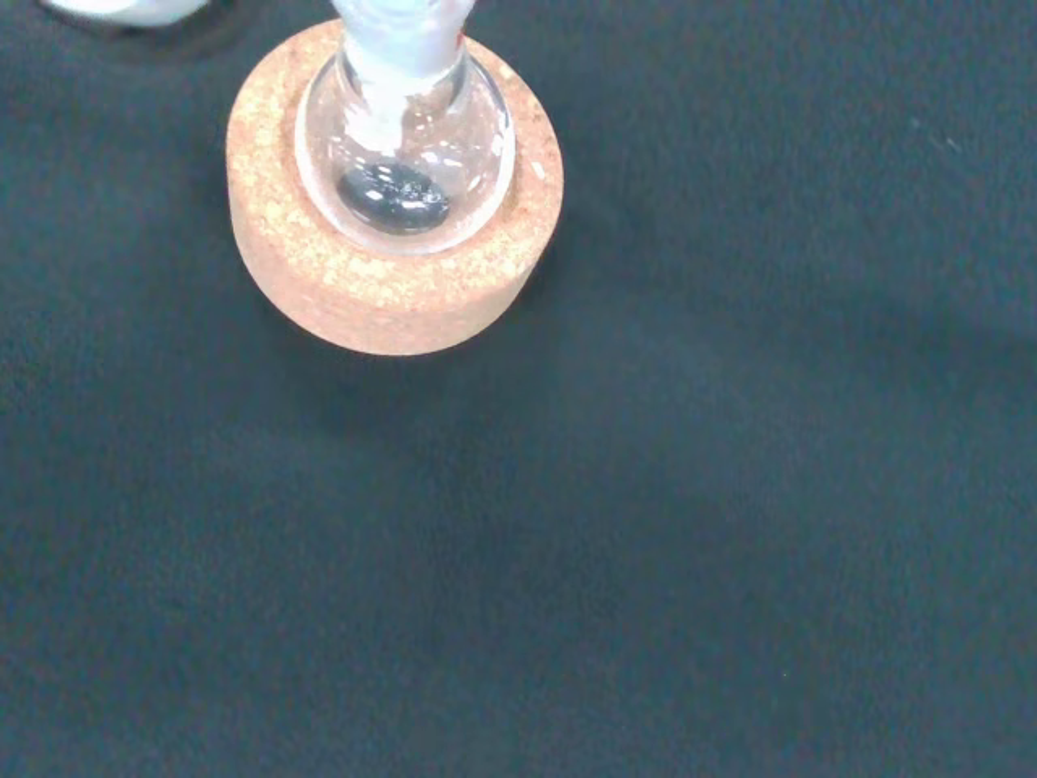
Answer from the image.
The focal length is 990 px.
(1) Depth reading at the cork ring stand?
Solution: 21.8 cm
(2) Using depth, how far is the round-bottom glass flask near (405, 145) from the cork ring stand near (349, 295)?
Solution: 3.5 cm
